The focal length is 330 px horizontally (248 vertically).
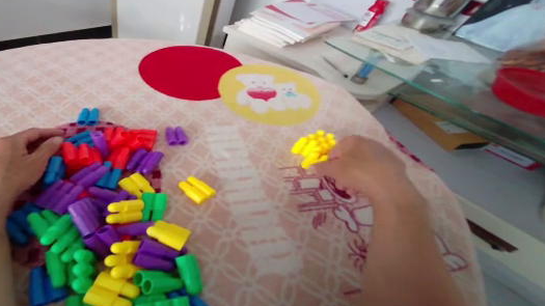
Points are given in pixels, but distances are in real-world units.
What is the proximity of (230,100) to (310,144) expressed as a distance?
0.179 metres

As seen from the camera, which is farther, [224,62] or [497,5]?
[497,5]

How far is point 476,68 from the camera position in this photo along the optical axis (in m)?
0.898

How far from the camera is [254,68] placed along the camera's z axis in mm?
666

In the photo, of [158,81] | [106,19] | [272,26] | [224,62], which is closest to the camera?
[158,81]

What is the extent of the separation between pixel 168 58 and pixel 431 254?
1.875 ft

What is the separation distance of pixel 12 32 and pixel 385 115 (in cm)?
150.5

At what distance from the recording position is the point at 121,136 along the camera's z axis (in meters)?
0.399

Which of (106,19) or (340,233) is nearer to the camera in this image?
(340,233)

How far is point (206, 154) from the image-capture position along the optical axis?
46.9 cm

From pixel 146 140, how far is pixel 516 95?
74.9 centimetres

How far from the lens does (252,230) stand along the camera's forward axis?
1.349ft

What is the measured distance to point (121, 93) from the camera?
50.7cm

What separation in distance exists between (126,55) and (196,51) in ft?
0.506

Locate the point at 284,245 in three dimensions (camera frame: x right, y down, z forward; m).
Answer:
(0.008, 0.133, 0.411)

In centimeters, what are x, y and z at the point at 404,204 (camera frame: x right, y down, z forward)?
(11.2, 5.7, 34.1)

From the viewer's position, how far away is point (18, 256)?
311mm

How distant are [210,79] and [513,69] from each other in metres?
0.629

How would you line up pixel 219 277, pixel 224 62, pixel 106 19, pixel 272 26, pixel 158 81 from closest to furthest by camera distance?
1. pixel 219 277
2. pixel 158 81
3. pixel 224 62
4. pixel 272 26
5. pixel 106 19

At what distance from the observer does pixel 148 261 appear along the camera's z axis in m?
0.324

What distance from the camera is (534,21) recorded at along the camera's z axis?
954 millimetres

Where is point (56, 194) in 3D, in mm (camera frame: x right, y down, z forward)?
(-234, 62, 333)

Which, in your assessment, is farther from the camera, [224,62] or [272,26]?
[272,26]
